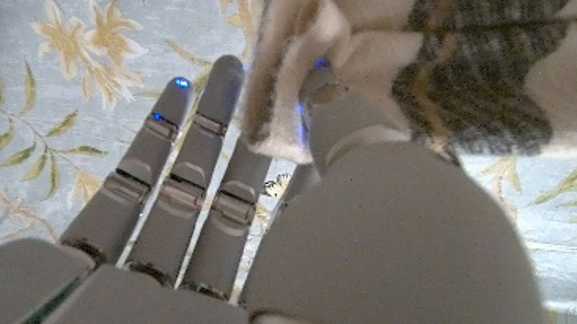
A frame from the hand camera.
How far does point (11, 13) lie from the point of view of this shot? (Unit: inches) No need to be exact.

12 in

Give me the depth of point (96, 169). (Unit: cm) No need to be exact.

41 cm

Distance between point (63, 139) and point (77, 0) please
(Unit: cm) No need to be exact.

15 cm

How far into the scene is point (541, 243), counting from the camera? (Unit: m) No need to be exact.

0.49 m

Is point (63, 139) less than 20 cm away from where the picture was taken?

nope

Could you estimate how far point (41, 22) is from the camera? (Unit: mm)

318 mm

